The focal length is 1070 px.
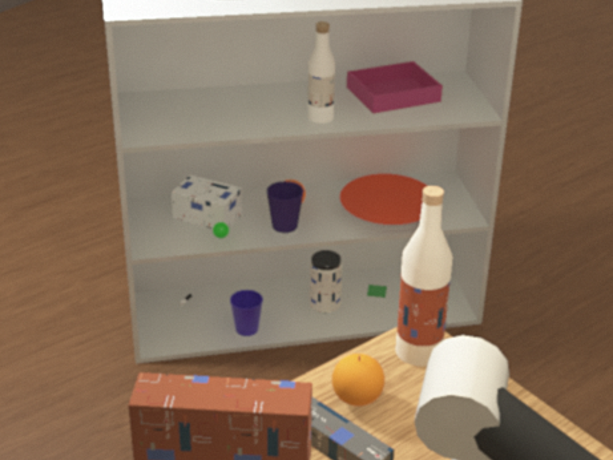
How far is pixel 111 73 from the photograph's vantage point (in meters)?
2.233

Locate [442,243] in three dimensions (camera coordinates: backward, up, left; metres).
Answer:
(-1.585, -0.021, -0.203)

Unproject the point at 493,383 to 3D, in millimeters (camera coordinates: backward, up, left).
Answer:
(-1187, -172, -209)

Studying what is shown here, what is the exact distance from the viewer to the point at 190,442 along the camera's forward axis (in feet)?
3.933

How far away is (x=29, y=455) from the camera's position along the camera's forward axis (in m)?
2.399

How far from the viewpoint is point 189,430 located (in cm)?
118.9

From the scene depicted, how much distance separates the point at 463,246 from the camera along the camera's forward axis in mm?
2857

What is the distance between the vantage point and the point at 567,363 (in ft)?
8.772

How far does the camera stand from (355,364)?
1.577 meters

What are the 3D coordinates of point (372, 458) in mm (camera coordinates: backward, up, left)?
(-1463, -312, -91)

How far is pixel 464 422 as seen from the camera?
1169 millimetres

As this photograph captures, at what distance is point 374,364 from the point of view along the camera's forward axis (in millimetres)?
1584
